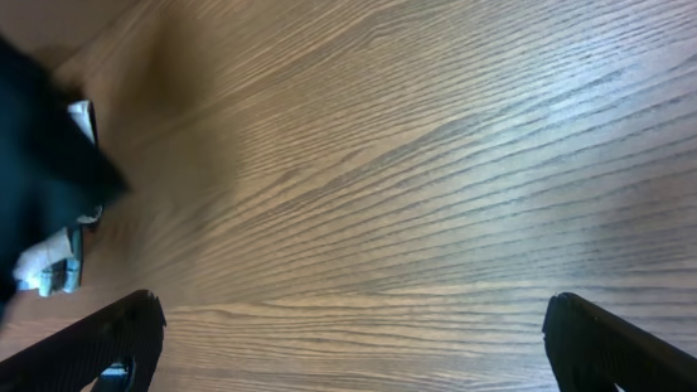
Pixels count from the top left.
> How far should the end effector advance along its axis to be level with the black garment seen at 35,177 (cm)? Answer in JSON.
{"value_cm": 17.6}
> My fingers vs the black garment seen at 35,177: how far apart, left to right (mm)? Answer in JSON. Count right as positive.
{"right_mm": -219}
